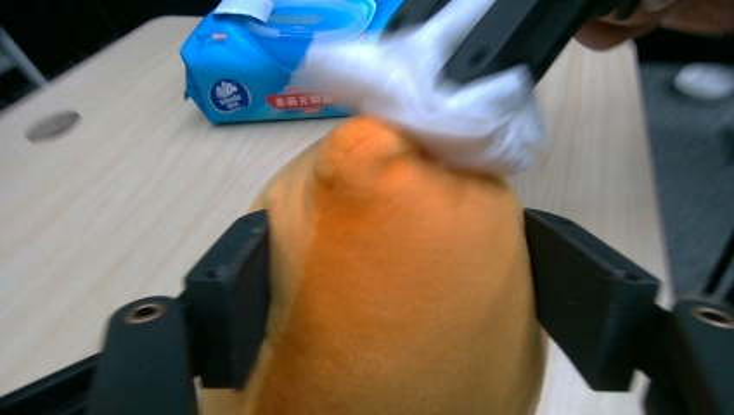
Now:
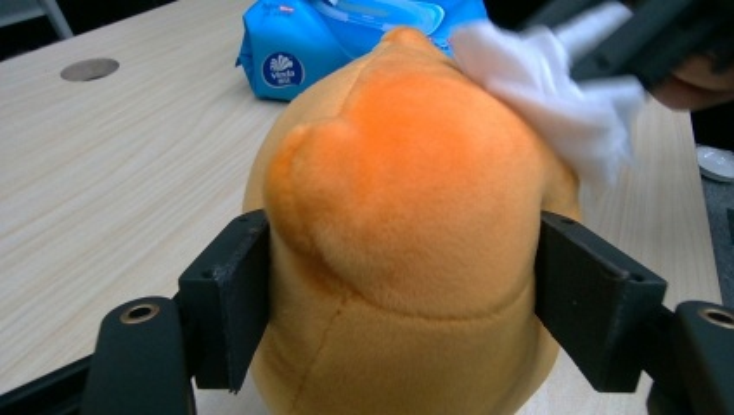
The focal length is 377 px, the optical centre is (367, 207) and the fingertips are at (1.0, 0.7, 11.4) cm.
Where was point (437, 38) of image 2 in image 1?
[369, 35]
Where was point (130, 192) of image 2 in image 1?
[107, 242]
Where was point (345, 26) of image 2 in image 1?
[278, 42]
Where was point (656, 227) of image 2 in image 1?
[604, 185]
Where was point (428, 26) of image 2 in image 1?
[360, 24]
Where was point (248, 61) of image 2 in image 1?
[195, 93]
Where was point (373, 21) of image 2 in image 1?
[304, 31]
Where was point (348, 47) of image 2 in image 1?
[285, 63]
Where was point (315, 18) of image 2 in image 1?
[248, 39]
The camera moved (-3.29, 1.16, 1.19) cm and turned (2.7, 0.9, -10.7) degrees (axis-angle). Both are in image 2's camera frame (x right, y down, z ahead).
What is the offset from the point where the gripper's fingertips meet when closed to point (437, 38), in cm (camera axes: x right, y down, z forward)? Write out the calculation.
Same point in image 1: (369, 35)
Lens distortion: small
Without the rotation = (369, 35) rotated by (-2.7, -0.9, 10.7) degrees = (393, 59)
Shift in x = 393 - 437 = -44 px
Pixels from centre = 393 - 367 = 26 px
Depth = (focal length · move right - pixels from centre · move ahead) / shift = (377 · (-3.29) - 26 · 1.19) / (-44) = (-1240.33 - 30.94) / (-44) = -1271.27 / (-44) = 28.9 cm
Right of the camera = (x - centre x) · depth / focal length = (437 - 367) · 28.9 / 377 = 5.4 cm
Down from the camera = (y - centre y) · depth / focal length = (38 - 207) · 28.9 / 377 = -13.0 cm
From the fingertips = (right, down, depth) - fingertips = (5.4, -13.0, 28.9) - (1.0, 0.7, 11.4) = (4.4, -13.7, 17.5) cm
Between the fingers? no
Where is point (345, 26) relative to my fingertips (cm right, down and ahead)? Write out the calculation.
Same point in image 1: (278, 42)
Lens distortion: small
Without the rotation = (278, 42) rotated by (-2.7, -0.9, 10.7) degrees = (304, 48)
Shift in x = 304 - 345 = -41 px
Pixels from centre = 304 - 367 = -63 px
Depth = (focal length · move right - pixels from centre · move ahead) / shift = (377 · (-3.29) - (-63) · 1.19) / (-41) = (-1240.33 - (-74.97)) / (-41) = -1165.36 / (-41) = 28.4 cm
Right of the camera = (x - centre x) · depth / focal length = (345 - 367) · 28.4 / 377 = -1.7 cm
Down from the camera = (y - centre y) · depth / focal length = (26 - 207) · 28.4 / 377 = -13.6 cm
From the fingertips = (right, down, depth) - fingertips = (-1.7, -13.6, 28.4) - (1.0, 0.7, 11.4) = (-2.7, -14.3, 17.0) cm
Between the fingers? no
